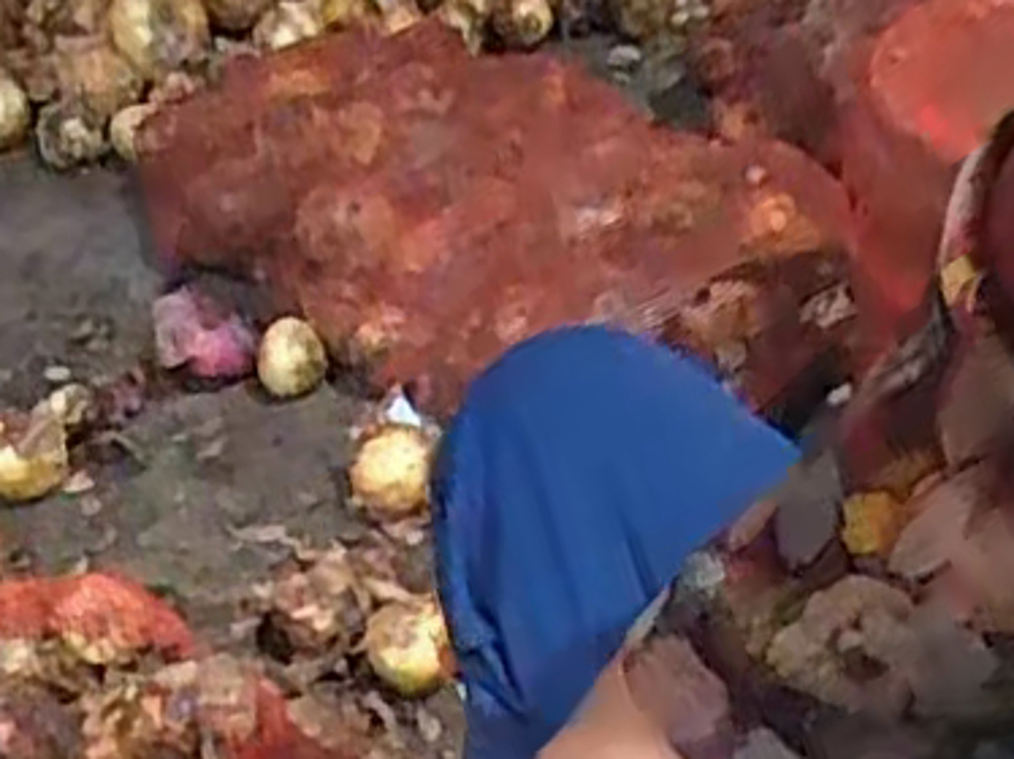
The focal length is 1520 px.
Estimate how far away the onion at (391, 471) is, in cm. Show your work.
Edges: (392, 422), (392, 520)
True size: about 7.5 cm
Apparent size = 520 - 422 = 98 px
Depth = focal length * true size / apparent size = 1520 * 7.5 / 98 = 116.3 cm
